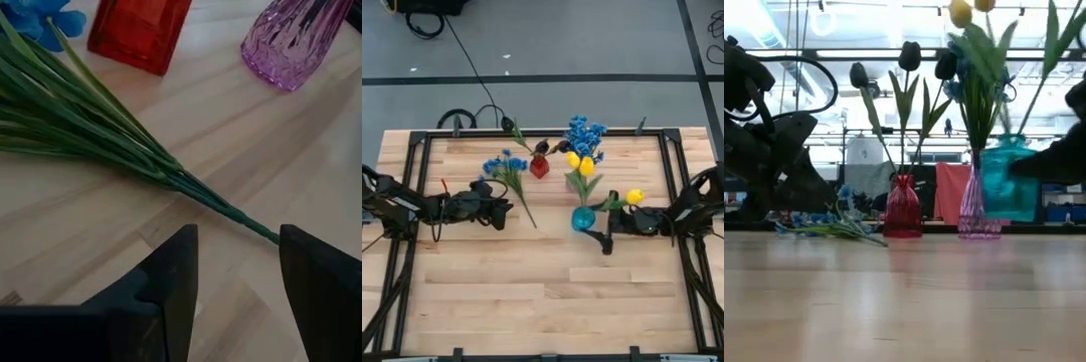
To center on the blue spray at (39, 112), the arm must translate left.
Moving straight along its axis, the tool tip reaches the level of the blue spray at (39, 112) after 5.0 cm.
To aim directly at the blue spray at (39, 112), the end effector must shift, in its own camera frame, up.
